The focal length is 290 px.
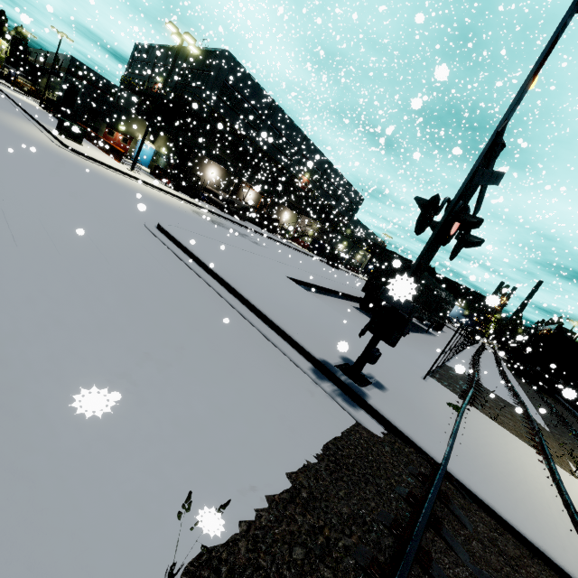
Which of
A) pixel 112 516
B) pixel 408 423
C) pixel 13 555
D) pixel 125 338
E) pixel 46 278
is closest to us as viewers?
pixel 13 555

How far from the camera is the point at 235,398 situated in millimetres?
3910

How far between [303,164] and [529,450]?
45.9 metres

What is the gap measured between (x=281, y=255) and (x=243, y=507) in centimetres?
2141

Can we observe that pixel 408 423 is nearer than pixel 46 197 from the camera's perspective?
Yes

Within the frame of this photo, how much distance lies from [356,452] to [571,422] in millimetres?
20604

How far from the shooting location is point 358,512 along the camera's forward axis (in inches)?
119

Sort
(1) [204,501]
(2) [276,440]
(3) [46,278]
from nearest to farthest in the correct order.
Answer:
(1) [204,501] < (2) [276,440] < (3) [46,278]

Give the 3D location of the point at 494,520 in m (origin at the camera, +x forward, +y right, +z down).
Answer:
(4.10, 2.91, 3.28)

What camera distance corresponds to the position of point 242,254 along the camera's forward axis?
13047 mm

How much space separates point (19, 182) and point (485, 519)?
12.0 meters

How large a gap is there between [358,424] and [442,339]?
2749 centimetres

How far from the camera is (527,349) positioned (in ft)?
29.6

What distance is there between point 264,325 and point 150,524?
4717mm

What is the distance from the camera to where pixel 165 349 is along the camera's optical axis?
4.12 metres

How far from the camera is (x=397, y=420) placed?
5.10 meters

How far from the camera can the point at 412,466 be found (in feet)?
14.1

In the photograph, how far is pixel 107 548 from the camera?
74.0 inches

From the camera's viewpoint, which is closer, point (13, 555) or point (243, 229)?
point (13, 555)

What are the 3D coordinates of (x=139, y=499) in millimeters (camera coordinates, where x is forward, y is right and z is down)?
(2217, -1146, 1618)

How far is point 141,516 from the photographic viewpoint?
7.00 ft

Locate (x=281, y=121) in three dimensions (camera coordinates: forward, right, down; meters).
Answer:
(39.31, -1.04, -22.79)

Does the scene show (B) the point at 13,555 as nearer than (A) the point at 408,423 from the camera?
Yes
